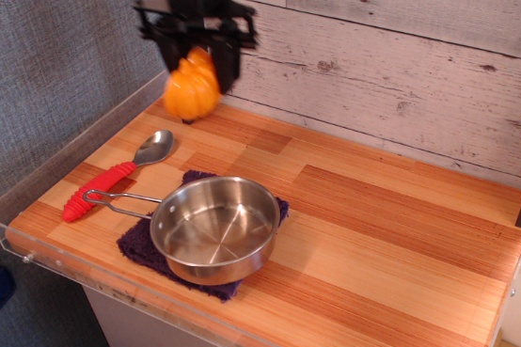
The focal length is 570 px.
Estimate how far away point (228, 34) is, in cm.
43.1
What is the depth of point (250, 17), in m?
0.420
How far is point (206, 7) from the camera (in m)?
0.428
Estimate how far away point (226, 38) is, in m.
0.429
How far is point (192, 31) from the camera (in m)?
0.448
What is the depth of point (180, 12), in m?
0.430
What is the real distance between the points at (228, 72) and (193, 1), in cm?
5.8
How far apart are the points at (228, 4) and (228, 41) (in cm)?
3.1
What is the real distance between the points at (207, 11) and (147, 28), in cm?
6.1
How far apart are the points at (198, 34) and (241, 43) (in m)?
0.036
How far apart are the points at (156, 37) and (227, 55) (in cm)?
6.0
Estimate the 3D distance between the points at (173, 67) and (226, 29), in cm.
6.0
